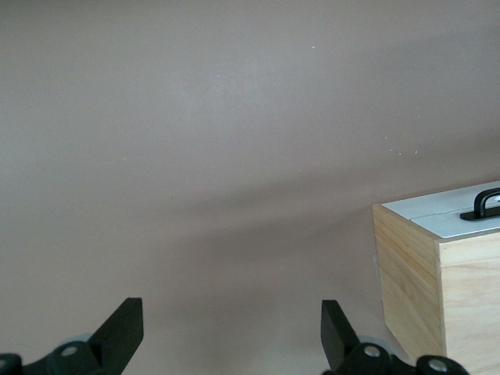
1. How far across, left or right, is the handle from the jaws? Roughly is fine.
13 inches right
2. Still short of the handle after the jaws advance 20 inches straight ahead? Reply YES or NO.
NO
